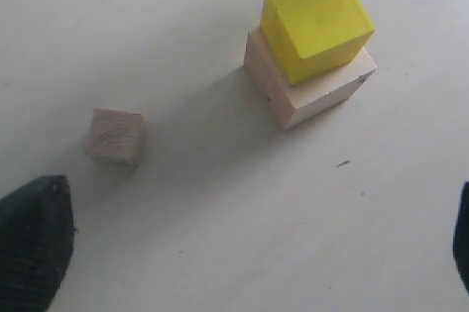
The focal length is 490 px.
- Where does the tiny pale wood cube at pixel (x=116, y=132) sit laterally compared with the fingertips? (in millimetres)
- Left: 126 mm
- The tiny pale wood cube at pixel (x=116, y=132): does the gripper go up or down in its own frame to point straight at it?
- Down
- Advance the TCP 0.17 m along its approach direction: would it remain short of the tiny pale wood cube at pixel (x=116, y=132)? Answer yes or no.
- Yes
